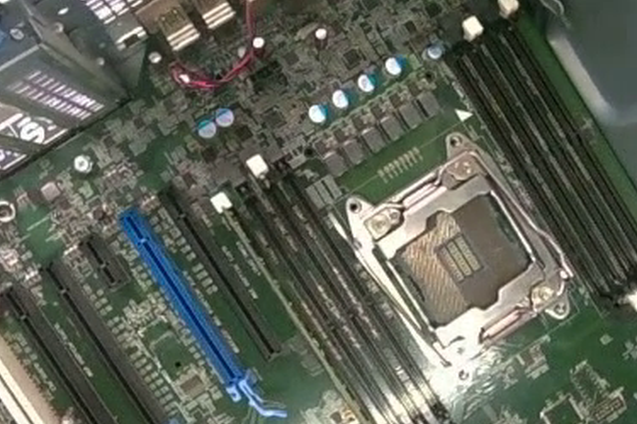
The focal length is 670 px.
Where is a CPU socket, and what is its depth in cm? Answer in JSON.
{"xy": [456, 250], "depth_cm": 31.4}
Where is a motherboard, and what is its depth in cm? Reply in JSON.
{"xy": [384, 236], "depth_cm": 30.6}
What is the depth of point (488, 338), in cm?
31.2
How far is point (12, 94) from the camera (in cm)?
21.3
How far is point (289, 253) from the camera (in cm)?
30.5
